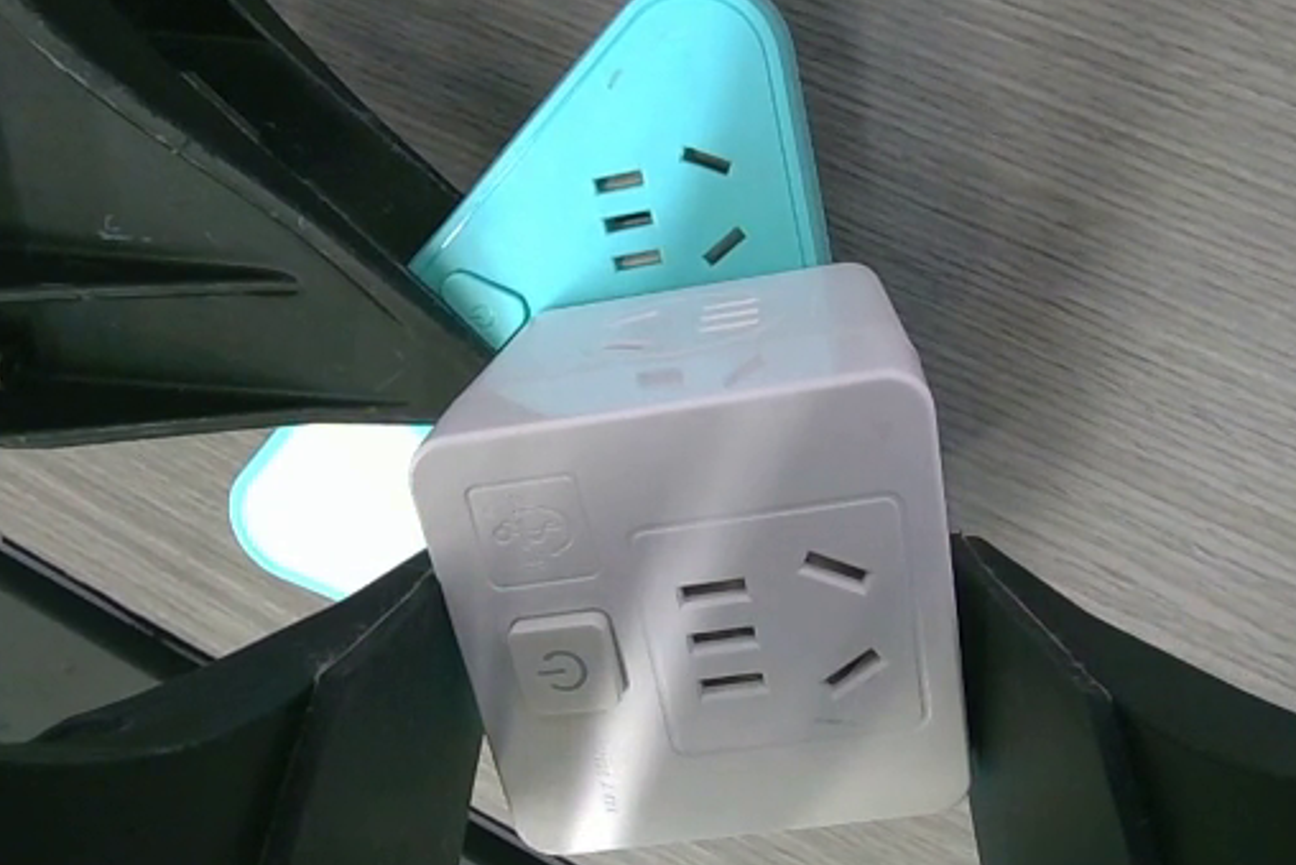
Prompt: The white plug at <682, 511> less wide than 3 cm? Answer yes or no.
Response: no

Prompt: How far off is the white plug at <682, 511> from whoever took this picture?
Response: 110 mm

